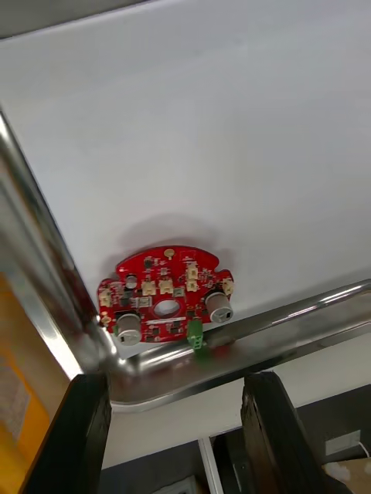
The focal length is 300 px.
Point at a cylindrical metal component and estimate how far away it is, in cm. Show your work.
Position in the image: (219, 307)
Opposite edges: (213, 293), (224, 322)
Apparent span = √((224 − 213)² + (322 − 293)²) = 31 px
Real span ≈ 2.1 cm
Distance from the camera = focal length × real span ÷ apparent span = 300 × 2.1 ÷ 31 = 20.3 cm
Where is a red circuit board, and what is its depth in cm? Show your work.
Position in the image: (187, 276)
Opposite edges: (99, 302), (231, 286)
Apparent span = √((231 − 99)² + (302 − 286)²) = 133 px
Real span ≈ 8.8 cm
Distance from the camera = focal length × real span ÷ apparent span = 300 × 8.8 ÷ 133 = 19.8 cm
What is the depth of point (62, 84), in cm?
15.3
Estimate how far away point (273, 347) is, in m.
0.225
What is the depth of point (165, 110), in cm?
16.7
